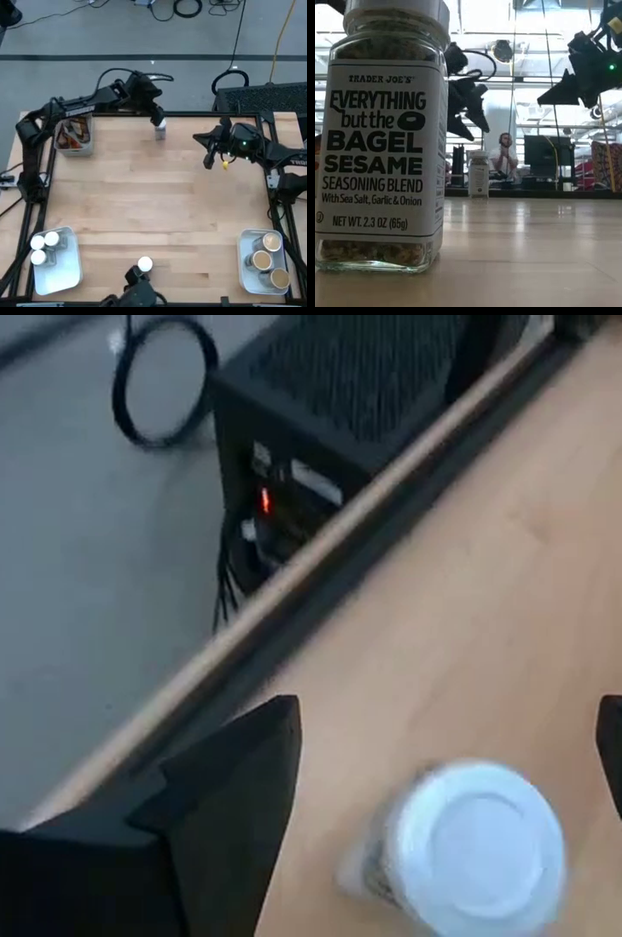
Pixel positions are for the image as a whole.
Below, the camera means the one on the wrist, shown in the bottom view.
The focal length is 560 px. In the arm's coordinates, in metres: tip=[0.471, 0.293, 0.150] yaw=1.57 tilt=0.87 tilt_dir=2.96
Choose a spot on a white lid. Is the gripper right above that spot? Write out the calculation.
White lid: at (479, 842)
Going straight down, the gripper lands at: (350, 839)
Error right in the picture ≈ 0.018 m
Error up in the picture ≈ -0.015 m
Picture right, in the arm's axes = (cos(yaw), sin(yaw)) = (cos(1.57), sin(1.57)) = (0.001, 1.000)
Picture up, in the arm's axes = (-sin(yaw), cos(yaw)) = (-1.000, 0.001)
Move = error right * picture right + error up * picture up = 0.018 * (0.001, 1.000) + (-0.015) * (-1.000, 0.001) = (0.015, 0.018) m
New position = tip + move = (0.471, 0.293) + (0.015, 0.018) = (0.486, 0.311) m
Length of the move = sqrt(0.015^2 + 0.018^2) = 0.023 m
Lined up (within 0.02 m)? 0.023 >= 0.02, so no
